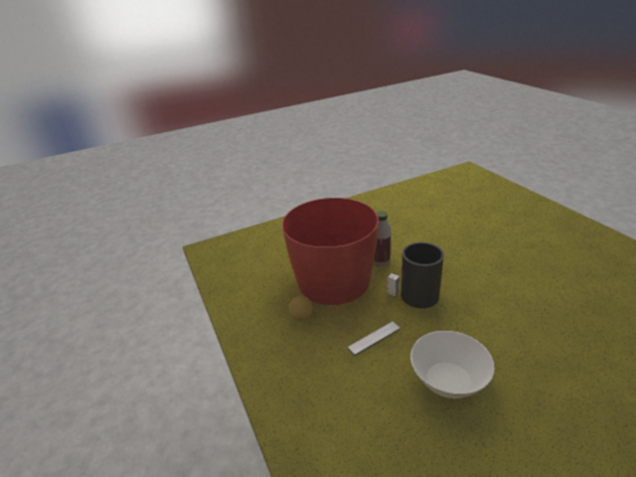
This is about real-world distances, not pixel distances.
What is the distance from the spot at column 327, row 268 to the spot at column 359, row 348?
19 centimeters
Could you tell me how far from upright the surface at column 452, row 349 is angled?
33 degrees
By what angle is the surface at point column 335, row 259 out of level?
86 degrees
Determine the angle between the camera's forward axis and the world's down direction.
57 degrees
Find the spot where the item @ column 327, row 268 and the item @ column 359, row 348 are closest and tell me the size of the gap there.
12 centimeters
